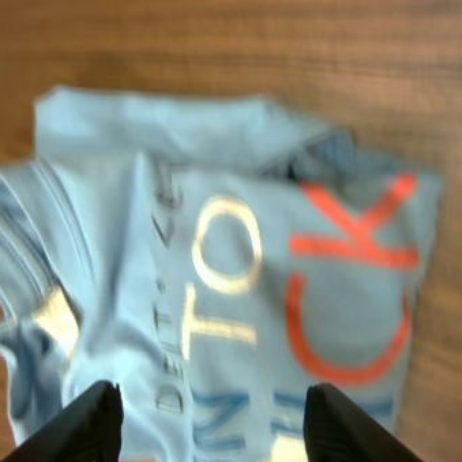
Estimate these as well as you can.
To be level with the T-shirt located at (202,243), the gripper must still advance 10.0 centimeters.
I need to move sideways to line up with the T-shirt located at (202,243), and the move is 0.4 centimeters left.
